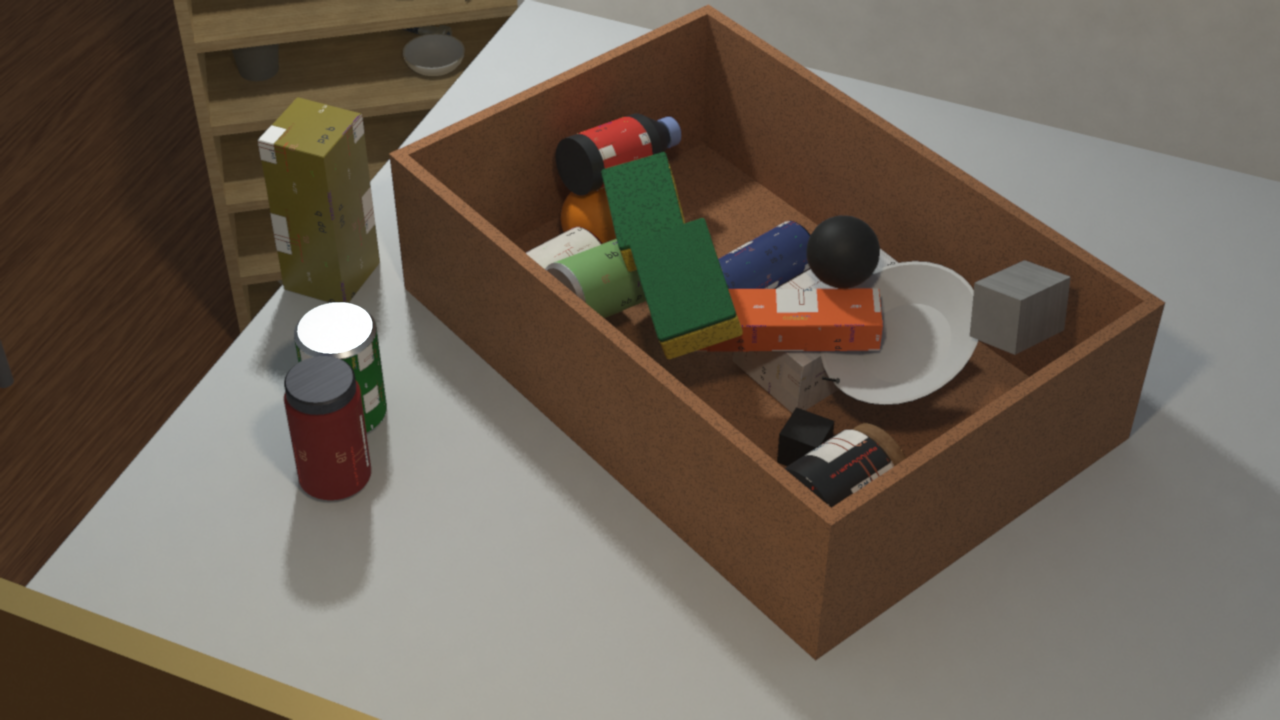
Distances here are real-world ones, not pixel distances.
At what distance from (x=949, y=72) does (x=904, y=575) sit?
730mm

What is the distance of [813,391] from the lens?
1728 millimetres

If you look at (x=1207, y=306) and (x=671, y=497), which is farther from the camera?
(x=1207, y=306)

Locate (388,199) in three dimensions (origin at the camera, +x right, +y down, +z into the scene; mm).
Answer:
(-267, -170, 1969)

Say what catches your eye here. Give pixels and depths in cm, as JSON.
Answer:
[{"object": "block", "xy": [1019, 306], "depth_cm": 157.7}, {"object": "plate", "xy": [910, 335], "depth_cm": 169.1}]

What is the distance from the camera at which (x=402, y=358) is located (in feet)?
5.885

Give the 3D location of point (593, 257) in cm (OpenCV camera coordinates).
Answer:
(-4.3, -9.6, 173.1)

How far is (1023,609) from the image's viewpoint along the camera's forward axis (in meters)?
1.574

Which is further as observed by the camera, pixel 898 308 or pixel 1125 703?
pixel 898 308

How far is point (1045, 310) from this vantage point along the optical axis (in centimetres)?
160.8

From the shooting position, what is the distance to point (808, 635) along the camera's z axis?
1.525 meters

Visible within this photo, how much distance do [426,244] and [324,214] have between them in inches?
3.96

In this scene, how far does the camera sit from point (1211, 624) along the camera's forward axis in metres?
1.563

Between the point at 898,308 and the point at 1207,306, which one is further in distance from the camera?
the point at 1207,306

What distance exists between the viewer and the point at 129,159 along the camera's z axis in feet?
11.479

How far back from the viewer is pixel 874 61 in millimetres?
2103

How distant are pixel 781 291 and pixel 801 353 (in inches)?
2.37

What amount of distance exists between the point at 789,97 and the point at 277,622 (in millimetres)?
736
